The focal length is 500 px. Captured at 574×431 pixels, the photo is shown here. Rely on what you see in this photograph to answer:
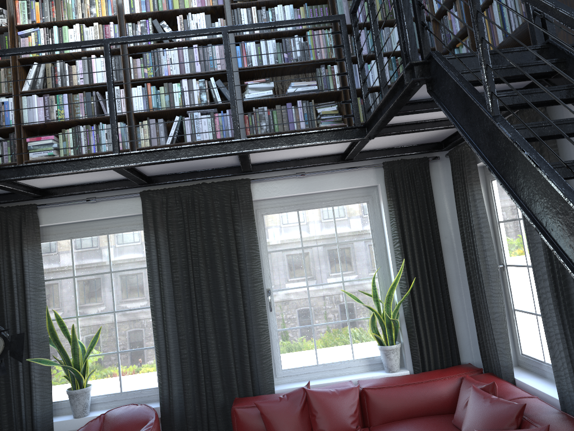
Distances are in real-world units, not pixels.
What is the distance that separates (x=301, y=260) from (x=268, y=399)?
3.89ft

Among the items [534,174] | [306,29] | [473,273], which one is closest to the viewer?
[534,174]

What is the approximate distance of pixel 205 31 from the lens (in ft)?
11.5

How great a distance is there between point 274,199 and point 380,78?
71.3 inches

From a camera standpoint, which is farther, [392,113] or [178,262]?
[178,262]

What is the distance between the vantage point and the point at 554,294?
2846 mm

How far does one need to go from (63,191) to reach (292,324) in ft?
7.46

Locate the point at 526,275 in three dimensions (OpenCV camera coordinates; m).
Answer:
(1.76, 0.58, 3.65)

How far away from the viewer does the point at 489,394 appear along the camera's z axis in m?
3.14

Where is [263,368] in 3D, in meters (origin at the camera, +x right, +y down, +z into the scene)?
(-0.19, 1.41, 4.04)

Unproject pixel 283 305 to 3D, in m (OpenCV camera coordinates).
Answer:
(-0.03, 0.96, 4.37)

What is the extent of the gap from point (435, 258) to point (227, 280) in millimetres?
1760

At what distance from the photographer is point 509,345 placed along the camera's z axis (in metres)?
3.64

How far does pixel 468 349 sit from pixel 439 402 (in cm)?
69

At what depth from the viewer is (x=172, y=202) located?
4190 millimetres

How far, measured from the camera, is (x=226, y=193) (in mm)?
4215

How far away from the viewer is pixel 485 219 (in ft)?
12.3

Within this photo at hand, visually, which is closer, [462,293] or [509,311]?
[509,311]

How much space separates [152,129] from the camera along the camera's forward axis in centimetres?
410

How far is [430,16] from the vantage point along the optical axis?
146 inches

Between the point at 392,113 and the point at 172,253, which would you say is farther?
the point at 172,253

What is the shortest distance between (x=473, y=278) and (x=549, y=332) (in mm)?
1007

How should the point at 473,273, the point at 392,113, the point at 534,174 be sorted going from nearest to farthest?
the point at 534,174 < the point at 392,113 < the point at 473,273
